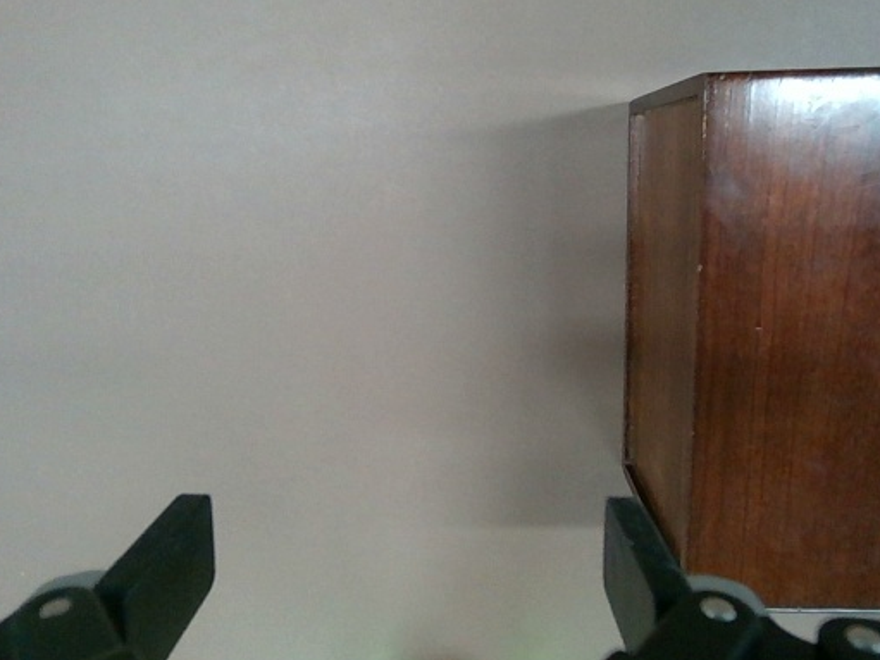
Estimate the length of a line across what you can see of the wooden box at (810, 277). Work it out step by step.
Actual size: about 33.6 cm
Endpoints: (810, 73), (810, 605)
Apparent size = 605 - 73 = 532 px
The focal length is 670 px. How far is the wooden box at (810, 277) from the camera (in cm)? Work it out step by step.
Depth = focal length * actual size / apparent size = 670 * 33.6 / 532 = 42.3 cm
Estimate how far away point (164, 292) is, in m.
0.642
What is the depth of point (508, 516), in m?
0.663
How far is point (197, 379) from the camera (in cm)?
65.6
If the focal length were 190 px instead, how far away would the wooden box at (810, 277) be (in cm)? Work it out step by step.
Depth = focal length * actual size / apparent size = 190 * 33.6 / 532 = 12.0 cm
